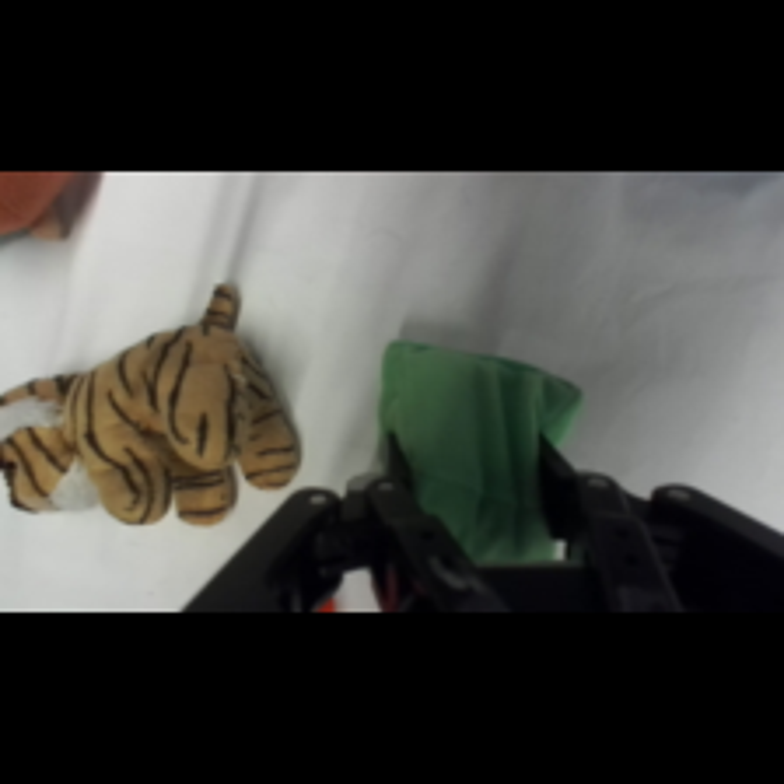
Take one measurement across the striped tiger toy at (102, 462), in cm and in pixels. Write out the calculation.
True size ~ 12.8 cm
Edge pixels: (14, 507), (268, 380)
Size in pixels = sqrt((268 - 14)**2 + (507 - 380)**2) = 284 px
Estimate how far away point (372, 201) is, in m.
0.21
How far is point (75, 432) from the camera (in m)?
0.18
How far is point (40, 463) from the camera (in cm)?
18.8
